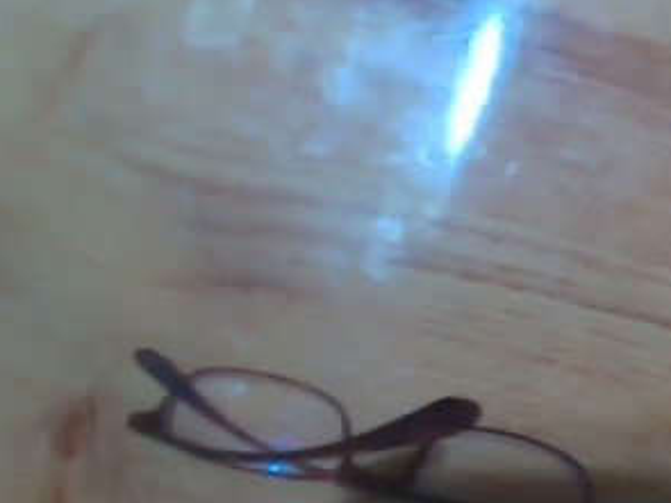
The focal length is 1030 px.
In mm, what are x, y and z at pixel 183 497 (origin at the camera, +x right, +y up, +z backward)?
(-42, -68, -294)

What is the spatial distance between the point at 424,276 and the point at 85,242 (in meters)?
0.093

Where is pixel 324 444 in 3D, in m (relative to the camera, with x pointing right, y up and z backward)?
(-0.003, -0.054, -0.291)

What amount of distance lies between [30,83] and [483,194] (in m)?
0.126

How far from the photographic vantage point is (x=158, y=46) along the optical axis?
11.69 inches

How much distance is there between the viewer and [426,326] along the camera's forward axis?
0.290 metres

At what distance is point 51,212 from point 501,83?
0.422 ft

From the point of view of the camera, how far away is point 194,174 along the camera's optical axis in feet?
0.970

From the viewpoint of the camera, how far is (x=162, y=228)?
29.6 centimetres

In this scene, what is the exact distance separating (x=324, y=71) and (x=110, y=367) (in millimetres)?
101

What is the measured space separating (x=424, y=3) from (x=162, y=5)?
0.071 metres

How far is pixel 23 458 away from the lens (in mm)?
298

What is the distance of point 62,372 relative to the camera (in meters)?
0.297

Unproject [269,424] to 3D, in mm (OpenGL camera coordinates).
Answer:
(-18, -48, -292)

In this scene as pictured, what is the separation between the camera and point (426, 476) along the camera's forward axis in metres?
0.289

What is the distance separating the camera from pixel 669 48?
0.938 ft

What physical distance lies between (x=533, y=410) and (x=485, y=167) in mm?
71

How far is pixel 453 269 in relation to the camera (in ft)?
0.950
